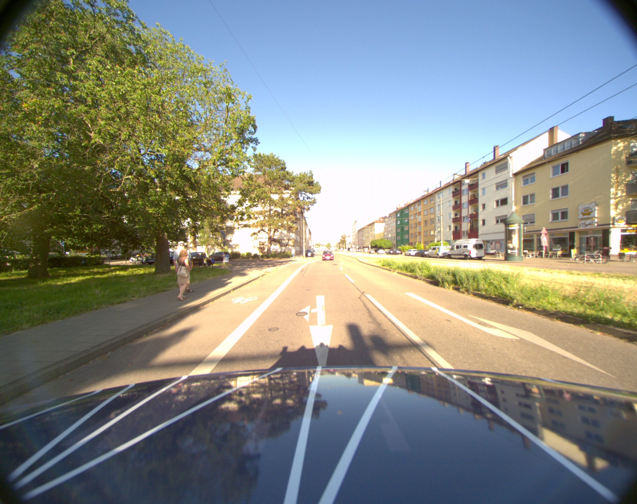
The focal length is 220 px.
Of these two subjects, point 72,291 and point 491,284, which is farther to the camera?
point 72,291

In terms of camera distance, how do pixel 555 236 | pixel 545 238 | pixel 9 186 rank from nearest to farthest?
1. pixel 9 186
2. pixel 545 238
3. pixel 555 236

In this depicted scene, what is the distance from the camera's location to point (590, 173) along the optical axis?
24.6 metres

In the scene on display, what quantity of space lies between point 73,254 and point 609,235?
5270 centimetres

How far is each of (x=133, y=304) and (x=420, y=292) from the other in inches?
365

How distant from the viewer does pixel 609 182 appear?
904 inches

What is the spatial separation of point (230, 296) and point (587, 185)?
38.1 m

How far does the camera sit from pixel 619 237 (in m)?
25.7

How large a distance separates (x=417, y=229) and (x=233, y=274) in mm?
63062

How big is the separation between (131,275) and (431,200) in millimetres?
62956

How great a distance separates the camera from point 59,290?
839 centimetres

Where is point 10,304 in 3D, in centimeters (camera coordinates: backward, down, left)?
(-620, 139, 856)

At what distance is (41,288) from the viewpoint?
9.44m

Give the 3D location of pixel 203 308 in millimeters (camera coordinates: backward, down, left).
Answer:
(-6619, 1608, 3447)

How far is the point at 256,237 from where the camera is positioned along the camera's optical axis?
42.6 m

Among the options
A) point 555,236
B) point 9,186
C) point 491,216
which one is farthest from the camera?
point 491,216

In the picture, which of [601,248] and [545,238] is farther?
[545,238]

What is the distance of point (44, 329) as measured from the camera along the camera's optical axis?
15.0 ft

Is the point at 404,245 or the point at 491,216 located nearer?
the point at 491,216

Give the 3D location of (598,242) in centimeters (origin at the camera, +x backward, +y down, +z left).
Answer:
(-2435, -135, -3034)

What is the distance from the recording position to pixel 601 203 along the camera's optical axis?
23630mm

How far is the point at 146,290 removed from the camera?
839 centimetres

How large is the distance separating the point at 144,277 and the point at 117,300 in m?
5.46
